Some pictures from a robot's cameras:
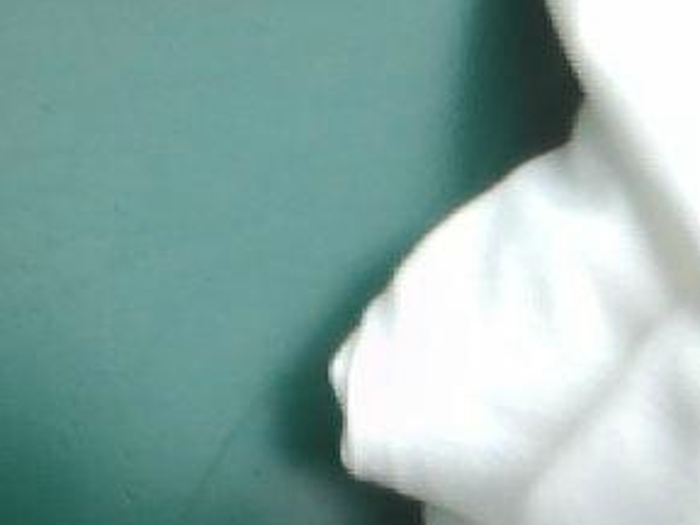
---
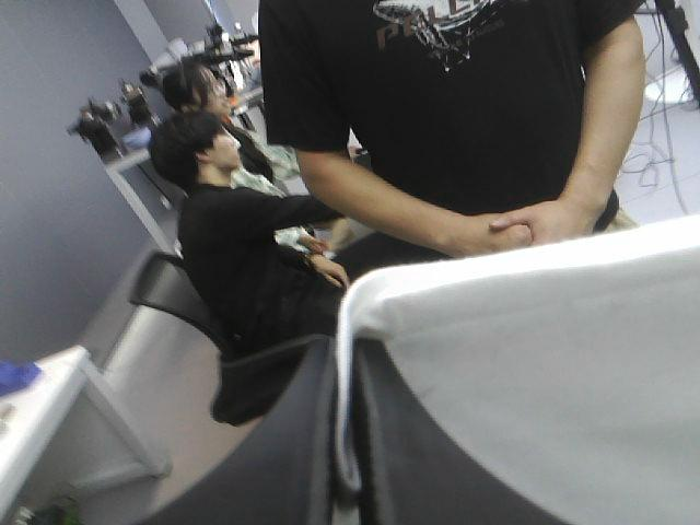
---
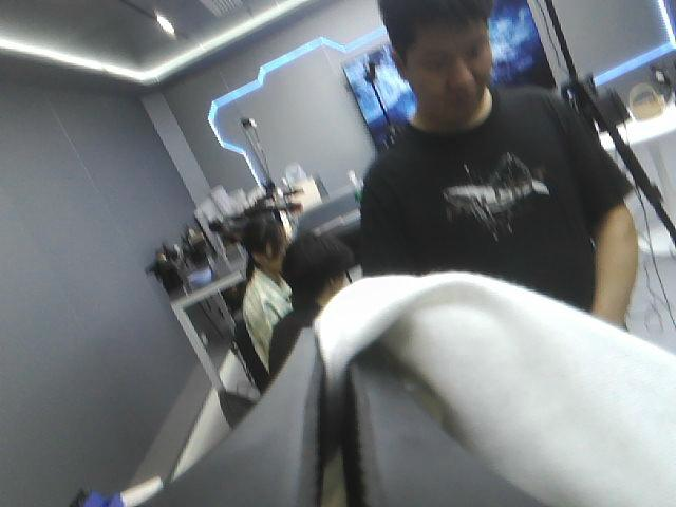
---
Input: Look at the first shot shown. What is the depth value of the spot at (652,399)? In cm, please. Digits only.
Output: 17.0
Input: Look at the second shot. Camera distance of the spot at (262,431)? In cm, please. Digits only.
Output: 8.0
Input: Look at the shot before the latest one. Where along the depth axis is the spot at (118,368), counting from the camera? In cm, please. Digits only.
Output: 311.2
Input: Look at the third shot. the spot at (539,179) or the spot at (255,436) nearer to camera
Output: spot at (255,436)
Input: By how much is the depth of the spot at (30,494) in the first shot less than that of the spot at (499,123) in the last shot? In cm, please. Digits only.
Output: 67.6
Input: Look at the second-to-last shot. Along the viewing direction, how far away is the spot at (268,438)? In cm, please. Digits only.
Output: 7.8
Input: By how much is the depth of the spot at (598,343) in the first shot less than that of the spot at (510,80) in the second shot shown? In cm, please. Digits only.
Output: 56.8
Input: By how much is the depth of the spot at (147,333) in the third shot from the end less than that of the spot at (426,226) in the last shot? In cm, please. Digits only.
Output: 70.3
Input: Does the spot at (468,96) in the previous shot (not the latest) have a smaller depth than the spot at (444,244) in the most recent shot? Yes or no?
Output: yes
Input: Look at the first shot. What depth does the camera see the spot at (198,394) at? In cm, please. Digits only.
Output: 18.5
